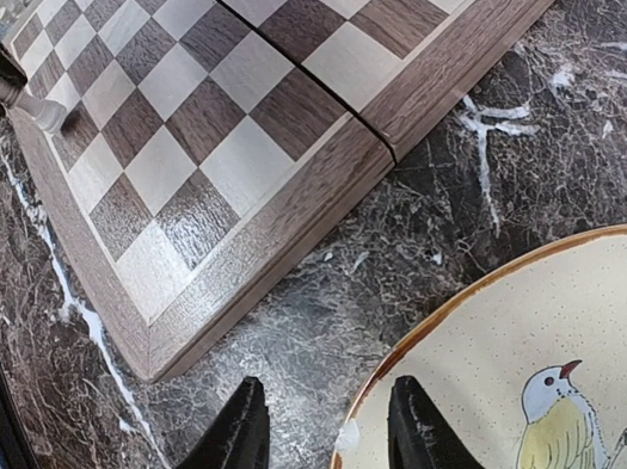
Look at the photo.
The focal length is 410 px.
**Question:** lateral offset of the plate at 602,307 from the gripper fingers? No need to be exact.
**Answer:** 4 inches to the right

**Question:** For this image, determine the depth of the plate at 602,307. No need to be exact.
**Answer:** Roughly 5 inches

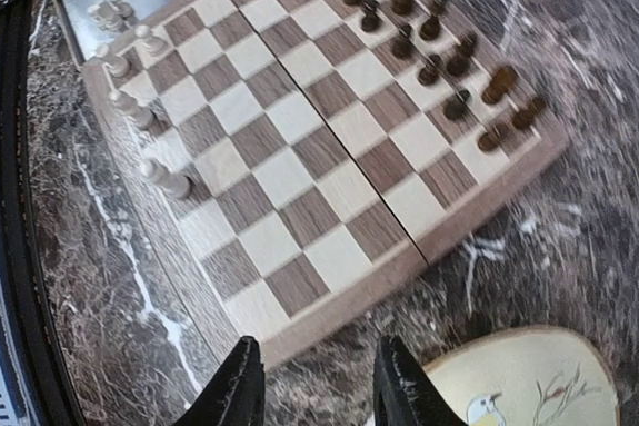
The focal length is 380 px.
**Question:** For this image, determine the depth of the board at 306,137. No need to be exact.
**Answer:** Roughly 10 inches

